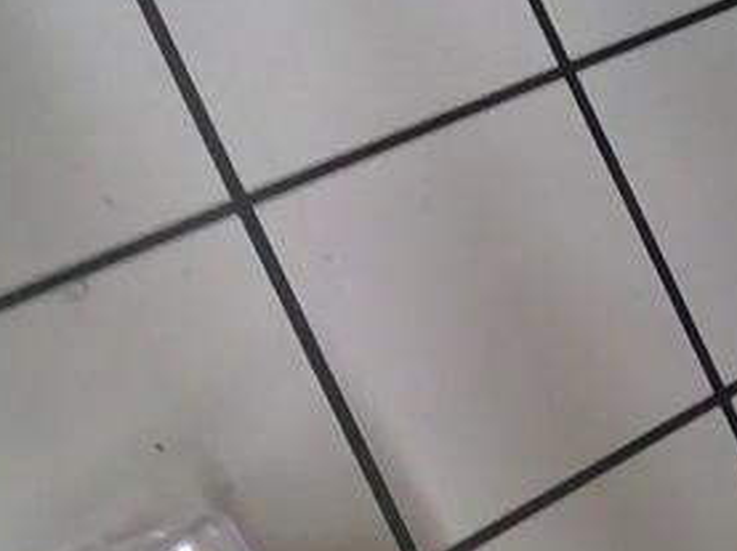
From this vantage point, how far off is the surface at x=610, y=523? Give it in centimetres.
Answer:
27.0 cm.
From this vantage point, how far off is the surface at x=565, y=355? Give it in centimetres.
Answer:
27.5 cm.
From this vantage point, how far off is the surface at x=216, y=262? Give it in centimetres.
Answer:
25.2 cm.
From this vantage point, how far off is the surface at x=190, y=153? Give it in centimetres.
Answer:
25.6 cm.
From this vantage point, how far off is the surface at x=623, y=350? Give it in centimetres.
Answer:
28.1 cm.
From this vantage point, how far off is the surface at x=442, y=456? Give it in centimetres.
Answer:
26.0 cm.
